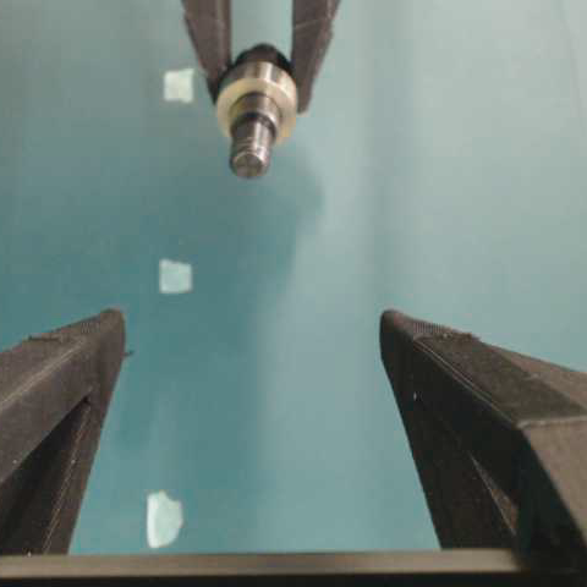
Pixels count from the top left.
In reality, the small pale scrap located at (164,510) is 1 centimetre wide.
